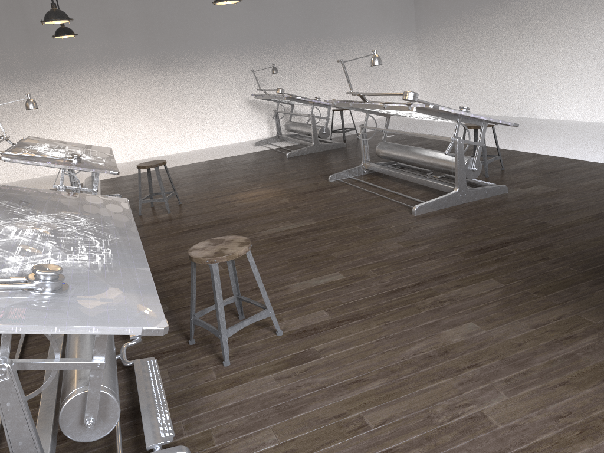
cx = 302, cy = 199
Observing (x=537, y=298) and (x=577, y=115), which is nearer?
(x=537, y=298)

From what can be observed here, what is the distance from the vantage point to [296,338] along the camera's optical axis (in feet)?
8.72

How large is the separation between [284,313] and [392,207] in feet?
6.64

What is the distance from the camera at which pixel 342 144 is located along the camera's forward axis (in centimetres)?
811

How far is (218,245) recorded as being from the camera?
2609 millimetres

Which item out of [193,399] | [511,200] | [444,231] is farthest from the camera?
[511,200]

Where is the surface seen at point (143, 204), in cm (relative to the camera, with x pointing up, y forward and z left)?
(-6, 601, 182)

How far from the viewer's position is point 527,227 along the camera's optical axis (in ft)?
12.4

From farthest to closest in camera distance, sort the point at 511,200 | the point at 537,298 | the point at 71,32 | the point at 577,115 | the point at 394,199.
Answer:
the point at 577,115, the point at 71,32, the point at 394,199, the point at 511,200, the point at 537,298

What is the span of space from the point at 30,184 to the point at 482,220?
7200mm

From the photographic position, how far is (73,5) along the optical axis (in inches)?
344

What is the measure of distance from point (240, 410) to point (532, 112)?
7969mm

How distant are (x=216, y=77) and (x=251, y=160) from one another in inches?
104

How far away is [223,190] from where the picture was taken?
244 inches

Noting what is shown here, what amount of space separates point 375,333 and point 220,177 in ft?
15.4

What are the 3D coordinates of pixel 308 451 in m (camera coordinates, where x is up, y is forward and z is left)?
(-0.91, 1.88, -0.02)

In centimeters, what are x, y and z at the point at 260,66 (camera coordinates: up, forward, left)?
(255, 1008, 80)

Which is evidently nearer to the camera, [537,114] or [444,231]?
[444,231]

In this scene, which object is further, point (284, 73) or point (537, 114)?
point (284, 73)

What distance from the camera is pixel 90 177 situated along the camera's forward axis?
19.8 feet

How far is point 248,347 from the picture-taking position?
2637 mm

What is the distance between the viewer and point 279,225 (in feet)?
15.0

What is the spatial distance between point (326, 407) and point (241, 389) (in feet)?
1.35
